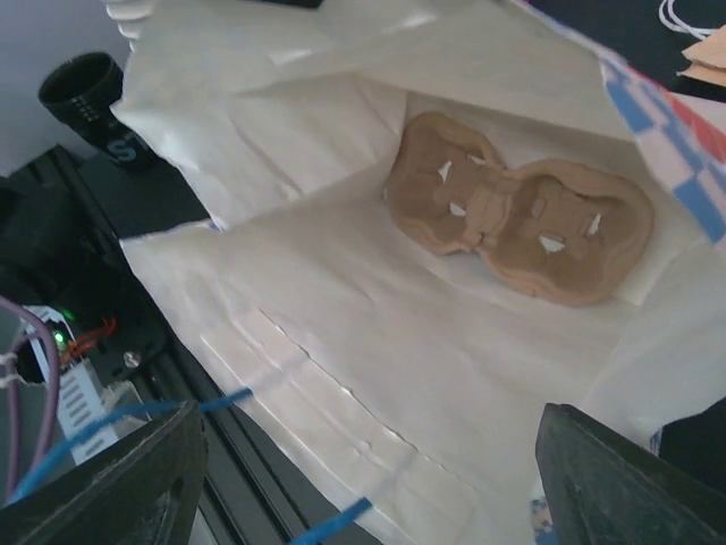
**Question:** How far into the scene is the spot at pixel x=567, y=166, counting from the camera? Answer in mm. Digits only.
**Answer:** 313

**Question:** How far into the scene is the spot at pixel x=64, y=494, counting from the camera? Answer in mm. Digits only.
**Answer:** 60

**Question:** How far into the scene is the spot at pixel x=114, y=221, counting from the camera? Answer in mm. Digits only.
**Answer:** 520

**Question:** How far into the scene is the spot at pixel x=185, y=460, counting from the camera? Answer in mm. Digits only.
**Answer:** 82

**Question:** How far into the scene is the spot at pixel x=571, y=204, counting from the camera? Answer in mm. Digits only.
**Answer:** 332

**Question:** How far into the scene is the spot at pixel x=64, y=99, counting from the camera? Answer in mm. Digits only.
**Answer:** 492

